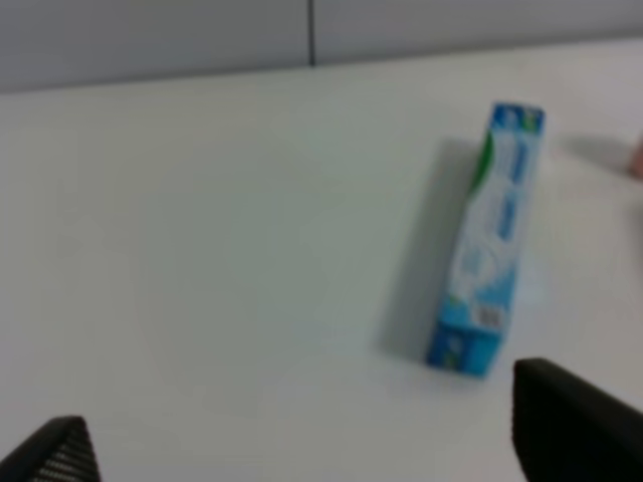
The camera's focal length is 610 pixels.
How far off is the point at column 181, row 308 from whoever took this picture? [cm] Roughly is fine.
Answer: 44cm
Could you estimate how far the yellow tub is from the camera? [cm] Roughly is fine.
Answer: I can't spot any yellow tub.
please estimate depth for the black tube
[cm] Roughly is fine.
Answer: I can't tell, because I don't see any black tube.
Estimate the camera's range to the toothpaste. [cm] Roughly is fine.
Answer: 40cm
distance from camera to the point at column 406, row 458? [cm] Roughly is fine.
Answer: 37cm
